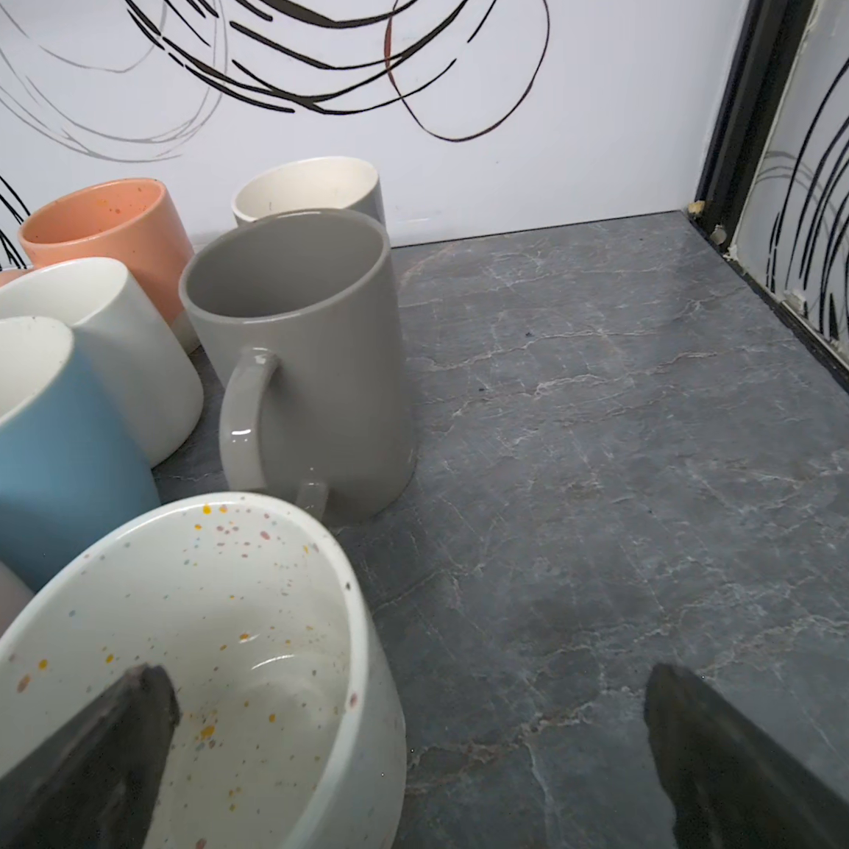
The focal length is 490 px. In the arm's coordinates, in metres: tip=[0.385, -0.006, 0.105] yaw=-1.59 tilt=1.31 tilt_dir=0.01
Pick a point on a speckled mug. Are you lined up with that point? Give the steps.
Speckled mug: pixel (246, 604)
Where the gripper would land if lowered vertically: (438, 813)
Error right in the image ≈ -0.058 m
Error up in the image ≈ 0.046 m
Image right, in the arm's axes = (cos(yaw), sin(yaw)) = (cos(-1.59), sin(-1.59)) = (-0.019, -1.000)
Image up, in the arm's axes = (-sin(yaw), cos(yaw)) = (1.000, -0.019)
Move = error right × image right + error up × image up = -0.058 × (-0.019, -1.000) + 0.046 × (1.000, -0.019) = (0.047, 0.057) m
Target = tip + move = (0.385, -0.006) + (0.047, 0.057) = (0.432, 0.051) m
Length of the move = √(0.047² + 0.057²) = 0.074 m
Lined up (within 0.02 m)? 0.074 ≥ 0.02, so no
